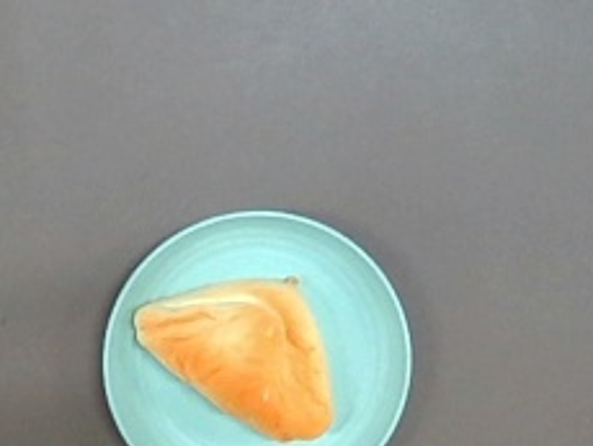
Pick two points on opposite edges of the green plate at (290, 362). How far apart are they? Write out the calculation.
True size ≈ 20.0 cm
Edges: (104, 362), (411, 362)
Size in pixels = 411 - 104 = 307 px
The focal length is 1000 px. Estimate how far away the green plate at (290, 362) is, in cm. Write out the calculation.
Distance = focal length * true size / size in pixels = 1000 * 20.0 / 307 = 65.1 cm
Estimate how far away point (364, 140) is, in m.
0.649
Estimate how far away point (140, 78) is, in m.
0.641
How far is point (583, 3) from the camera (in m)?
0.644
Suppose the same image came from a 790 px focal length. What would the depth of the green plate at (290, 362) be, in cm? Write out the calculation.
Distance = focal length * true size / size in pixels = 790 * 20.0 / 307 = 51.5 cm
